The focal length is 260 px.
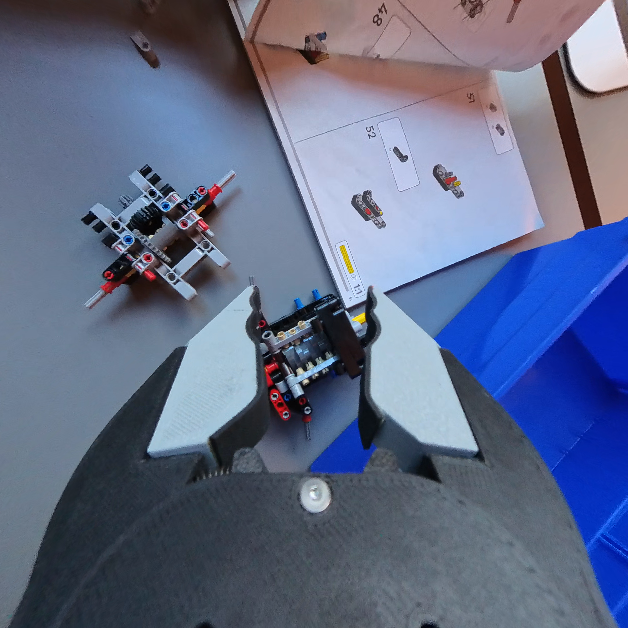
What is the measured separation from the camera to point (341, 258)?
21.3cm

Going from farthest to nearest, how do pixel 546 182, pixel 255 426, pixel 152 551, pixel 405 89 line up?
pixel 546 182 > pixel 405 89 > pixel 255 426 > pixel 152 551

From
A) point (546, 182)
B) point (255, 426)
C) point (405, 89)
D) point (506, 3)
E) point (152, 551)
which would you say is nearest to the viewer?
point (152, 551)

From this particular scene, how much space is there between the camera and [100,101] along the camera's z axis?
0.604ft

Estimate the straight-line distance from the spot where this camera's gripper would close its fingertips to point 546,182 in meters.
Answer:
0.255

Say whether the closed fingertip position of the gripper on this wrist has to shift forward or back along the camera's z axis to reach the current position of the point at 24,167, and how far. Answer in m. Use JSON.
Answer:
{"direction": "forward", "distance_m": 0.027}

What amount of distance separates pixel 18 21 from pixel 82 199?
11.8cm

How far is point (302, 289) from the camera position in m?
0.214

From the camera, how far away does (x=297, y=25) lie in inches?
7.01

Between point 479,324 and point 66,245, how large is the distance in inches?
11.87

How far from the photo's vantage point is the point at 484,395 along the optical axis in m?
0.075

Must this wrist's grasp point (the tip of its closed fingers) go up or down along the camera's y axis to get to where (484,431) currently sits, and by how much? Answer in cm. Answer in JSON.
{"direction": "down", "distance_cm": 4.3}

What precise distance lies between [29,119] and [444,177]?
0.307m

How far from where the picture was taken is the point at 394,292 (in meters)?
0.226

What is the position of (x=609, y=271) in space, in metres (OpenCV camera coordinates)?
(0.153, -0.022, 0.136)

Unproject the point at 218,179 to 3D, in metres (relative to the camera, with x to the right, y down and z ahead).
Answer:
(-0.073, -0.102, 0.199)

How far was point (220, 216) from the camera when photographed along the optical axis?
20.1 centimetres

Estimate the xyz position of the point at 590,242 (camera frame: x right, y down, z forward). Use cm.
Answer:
(17.9, -4.7, 17.1)

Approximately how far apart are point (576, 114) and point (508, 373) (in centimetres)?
27.8

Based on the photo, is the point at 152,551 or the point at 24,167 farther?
the point at 24,167

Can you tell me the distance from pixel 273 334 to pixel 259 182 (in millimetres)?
117

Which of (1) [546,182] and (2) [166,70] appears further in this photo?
(1) [546,182]

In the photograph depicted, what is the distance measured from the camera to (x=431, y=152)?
219 mm

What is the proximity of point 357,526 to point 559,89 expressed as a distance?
0.375 m

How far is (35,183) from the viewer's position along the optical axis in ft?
0.595

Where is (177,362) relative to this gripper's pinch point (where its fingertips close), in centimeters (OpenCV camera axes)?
(-4.3, 3.0, -6.8)

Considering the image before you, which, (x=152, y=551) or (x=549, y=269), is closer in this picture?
(x=152, y=551)
